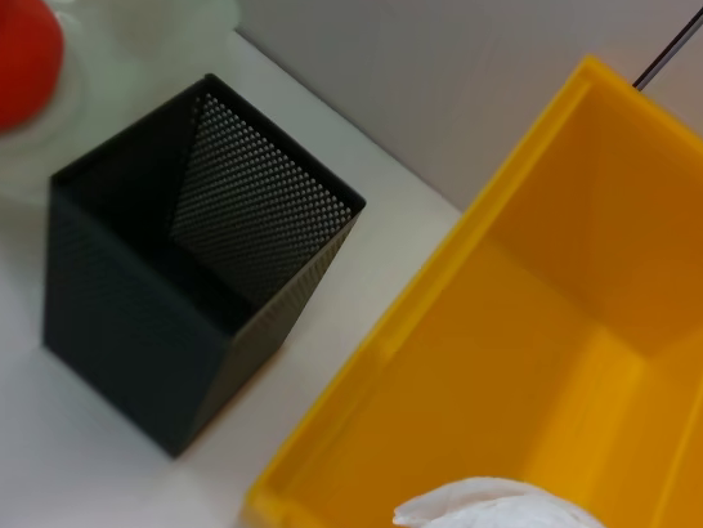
From the look of it, the point at (362, 144) is 42.6cm from the camera.
The range offset of the point at (359, 138) beyond the point at (482, 3) is 8.7cm.
From the camera's viewpoint, the closer of the point at (402, 229) and the point at (146, 343) is the point at (146, 343).
Looking through the camera, the point at (542, 334) is about 39.8cm away.
The distance of the point at (402, 229) from the point at (359, 138) is about 6.0cm.
The estimated depth of the point at (564, 147) from the camera is 35.9cm.
